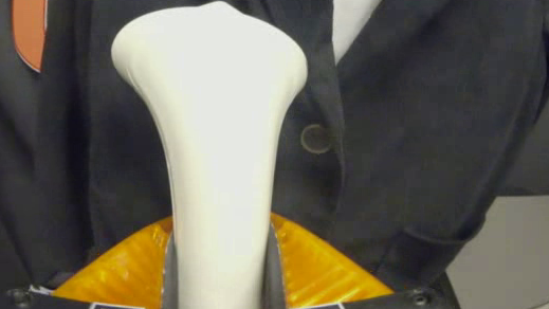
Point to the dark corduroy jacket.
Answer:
[440,56]

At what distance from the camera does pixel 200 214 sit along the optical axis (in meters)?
0.112

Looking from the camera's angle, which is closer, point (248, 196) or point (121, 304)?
point (121, 304)

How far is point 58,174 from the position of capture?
0.185m

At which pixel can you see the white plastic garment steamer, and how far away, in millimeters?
(209,162), 113 millimeters

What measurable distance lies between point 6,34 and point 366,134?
0.609 meters

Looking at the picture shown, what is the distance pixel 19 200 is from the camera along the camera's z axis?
1.973ft

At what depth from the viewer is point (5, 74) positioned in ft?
1.506

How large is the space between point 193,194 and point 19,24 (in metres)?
0.579

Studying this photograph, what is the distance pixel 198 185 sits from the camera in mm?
113

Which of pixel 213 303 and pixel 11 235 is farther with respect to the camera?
pixel 11 235

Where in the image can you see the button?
(315, 138)

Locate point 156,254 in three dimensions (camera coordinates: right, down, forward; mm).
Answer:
(-39, 42, 110)

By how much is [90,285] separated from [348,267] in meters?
0.080

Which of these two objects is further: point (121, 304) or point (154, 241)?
point (154, 241)

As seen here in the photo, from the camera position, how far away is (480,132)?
20.2 centimetres

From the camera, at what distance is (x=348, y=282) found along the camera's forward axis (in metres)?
0.098

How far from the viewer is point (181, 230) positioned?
4.49 inches

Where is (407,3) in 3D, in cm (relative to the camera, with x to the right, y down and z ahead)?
(7.6, -8.8, 15.8)
